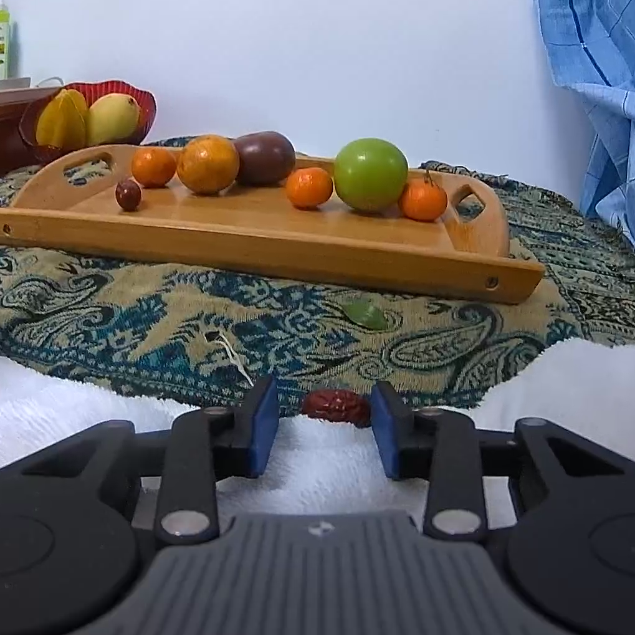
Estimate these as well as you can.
Prompt: If the wrist camera rolled 180 degrees about its lens axis, on which side of the purple-brown round fruit at pixel 267,157 would the green apple appear, right or left? Format: JSON
Response: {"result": "left"}

Prompt: If the purple-brown round fruit at pixel 267,157 stays put and the green apple is nudged so they separate, which way is the green apple nudged, left or right, as the camera sees it? Format: JSON
Response: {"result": "right"}

